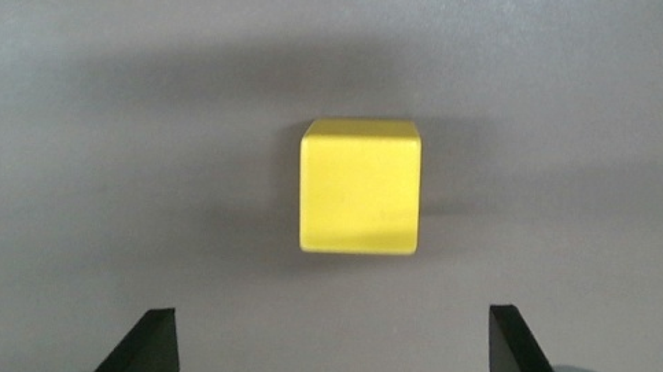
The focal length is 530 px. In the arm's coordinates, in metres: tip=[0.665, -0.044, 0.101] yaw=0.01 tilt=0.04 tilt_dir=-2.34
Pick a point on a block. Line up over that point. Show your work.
Block: pixel (357, 188)
Going straight down, the gripper lands at: (345, 242)
Error right in the image ≈ 0.005 m
Error up in the image ≈ 0.024 m
Image right, in the arm's axes = (cos(yaw), sin(yaw)) = (cos(0.01), sin(0.01)) = (1.000, 0.010)
Image up, in the arm's axes = (-sin(yaw), cos(yaw)) = (-0.010, 1.000)
Move = error right × image right + error up × image up = 0.005 × (1.000, 0.010) + 0.024 × (-0.010, 1.000) = (0.005, 0.024) m
Goal = tip + move = (0.665, -0.044) + (0.005, 0.024) = (0.670, -0.020) m
Distance to move = √(0.005² + 0.024²) = 0.025 m
Lined up to begin with (within 0.02 m)? 0.025 ≥ 0.02, so no
